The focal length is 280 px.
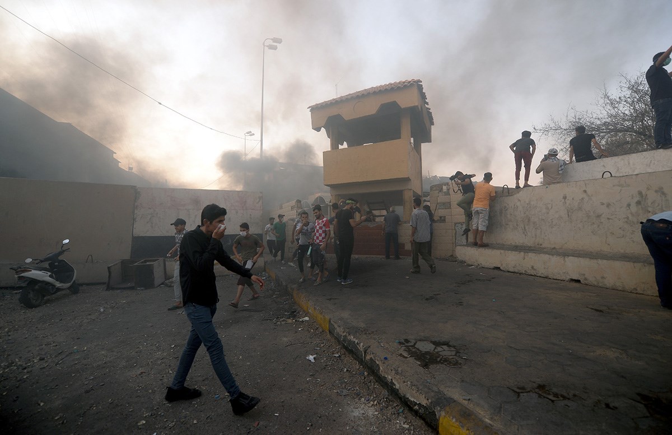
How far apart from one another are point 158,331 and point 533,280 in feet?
21.5

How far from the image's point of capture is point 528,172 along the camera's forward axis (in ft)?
23.5

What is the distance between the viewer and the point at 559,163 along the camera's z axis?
21.9 ft

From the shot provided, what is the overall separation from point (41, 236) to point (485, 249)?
14.3 metres

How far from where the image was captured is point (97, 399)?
101 inches

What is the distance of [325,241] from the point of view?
6.27 meters

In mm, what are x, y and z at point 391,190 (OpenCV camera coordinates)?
(2347, -1120, 11930)

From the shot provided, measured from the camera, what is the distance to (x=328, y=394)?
95.3 inches

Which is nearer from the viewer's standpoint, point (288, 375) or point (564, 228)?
point (288, 375)

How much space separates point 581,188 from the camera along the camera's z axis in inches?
211

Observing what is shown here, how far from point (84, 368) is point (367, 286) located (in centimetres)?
425

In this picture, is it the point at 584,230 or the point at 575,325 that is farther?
the point at 584,230

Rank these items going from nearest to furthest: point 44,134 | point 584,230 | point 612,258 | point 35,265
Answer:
point 612,258 < point 584,230 < point 35,265 < point 44,134

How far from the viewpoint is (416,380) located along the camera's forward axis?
6.93ft

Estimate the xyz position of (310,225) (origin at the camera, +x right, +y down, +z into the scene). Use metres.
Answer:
(-0.70, 0.22, 7.83)

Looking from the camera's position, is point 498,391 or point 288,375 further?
point 288,375

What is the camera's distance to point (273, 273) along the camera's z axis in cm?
836

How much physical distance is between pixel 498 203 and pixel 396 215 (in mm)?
3252

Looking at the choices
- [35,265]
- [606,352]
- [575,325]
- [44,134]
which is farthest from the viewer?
[44,134]

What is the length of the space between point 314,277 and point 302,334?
305cm

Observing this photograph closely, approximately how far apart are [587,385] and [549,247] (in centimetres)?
488

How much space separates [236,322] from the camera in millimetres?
4562

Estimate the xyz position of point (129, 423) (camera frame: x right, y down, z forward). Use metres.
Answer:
(-1.59, 1.59, 2.19)
